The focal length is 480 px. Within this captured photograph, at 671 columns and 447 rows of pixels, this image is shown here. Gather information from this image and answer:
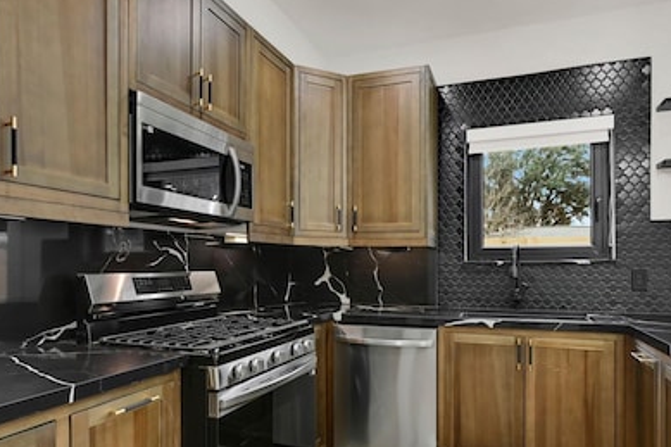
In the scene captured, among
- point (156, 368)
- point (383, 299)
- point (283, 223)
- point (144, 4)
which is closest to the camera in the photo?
point (156, 368)

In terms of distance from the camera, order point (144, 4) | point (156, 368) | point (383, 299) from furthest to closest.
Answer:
point (383, 299) > point (144, 4) > point (156, 368)

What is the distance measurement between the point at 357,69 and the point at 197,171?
2.06 m

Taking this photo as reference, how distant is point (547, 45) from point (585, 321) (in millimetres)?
1832

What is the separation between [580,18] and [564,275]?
5.34ft

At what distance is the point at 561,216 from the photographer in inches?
121

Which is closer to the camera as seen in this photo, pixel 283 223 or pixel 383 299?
pixel 283 223

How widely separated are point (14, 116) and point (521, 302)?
2.80 metres

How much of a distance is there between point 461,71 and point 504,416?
7.50 feet

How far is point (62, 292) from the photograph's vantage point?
6.10 feet

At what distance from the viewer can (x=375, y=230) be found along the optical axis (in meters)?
3.09

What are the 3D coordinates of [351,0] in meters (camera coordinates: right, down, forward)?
(0.10, -1.33, 3.07)

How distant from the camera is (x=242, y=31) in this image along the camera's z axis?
2546mm

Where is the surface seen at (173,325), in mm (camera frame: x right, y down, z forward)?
(-780, 501, 2301)

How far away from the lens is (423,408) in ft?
8.60

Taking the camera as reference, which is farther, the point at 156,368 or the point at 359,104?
the point at 359,104

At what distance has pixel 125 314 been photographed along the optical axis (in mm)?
2038

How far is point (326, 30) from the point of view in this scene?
346cm

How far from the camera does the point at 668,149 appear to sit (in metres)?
2.83

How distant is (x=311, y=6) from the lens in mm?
3155

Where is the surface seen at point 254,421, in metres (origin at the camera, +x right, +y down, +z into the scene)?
(-0.31, 0.77, 1.79)

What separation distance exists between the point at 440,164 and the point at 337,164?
0.77m

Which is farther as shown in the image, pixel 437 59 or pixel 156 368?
pixel 437 59
